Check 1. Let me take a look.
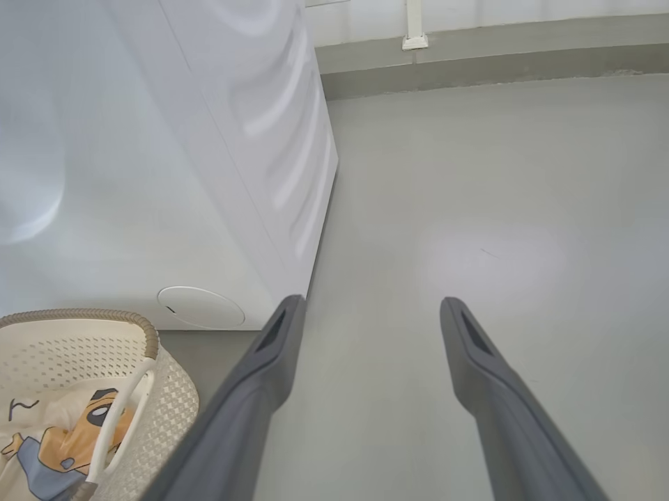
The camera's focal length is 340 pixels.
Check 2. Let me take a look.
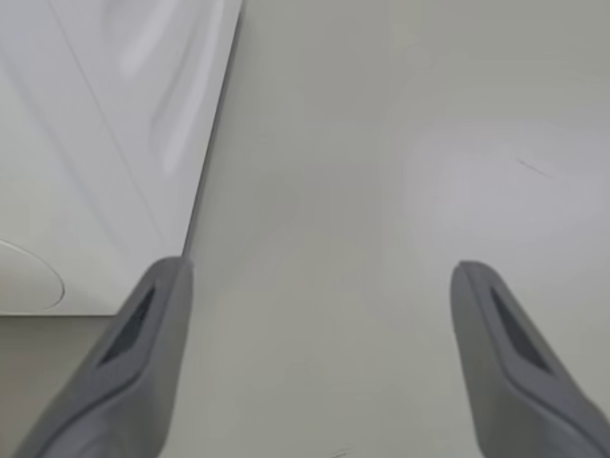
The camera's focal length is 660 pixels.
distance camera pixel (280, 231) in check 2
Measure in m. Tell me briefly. It's roughly 0.505 meters from the lens.
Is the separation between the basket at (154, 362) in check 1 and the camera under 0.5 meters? yes
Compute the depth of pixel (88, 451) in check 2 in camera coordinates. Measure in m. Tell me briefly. Close to 0.064 meters.
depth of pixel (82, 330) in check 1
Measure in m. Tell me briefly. Roughly 0.423 meters.
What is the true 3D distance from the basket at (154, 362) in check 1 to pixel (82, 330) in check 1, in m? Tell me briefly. 0.156 meters
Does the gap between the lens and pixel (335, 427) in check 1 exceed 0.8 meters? no
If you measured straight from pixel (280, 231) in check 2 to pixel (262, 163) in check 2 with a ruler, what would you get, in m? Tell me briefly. It comes to 0.075 meters.
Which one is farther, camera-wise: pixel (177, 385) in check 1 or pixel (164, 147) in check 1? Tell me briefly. I think pixel (177, 385) in check 1.
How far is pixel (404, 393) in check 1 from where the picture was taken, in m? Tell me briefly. Its depth is about 0.388 meters.
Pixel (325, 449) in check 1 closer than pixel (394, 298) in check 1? yes
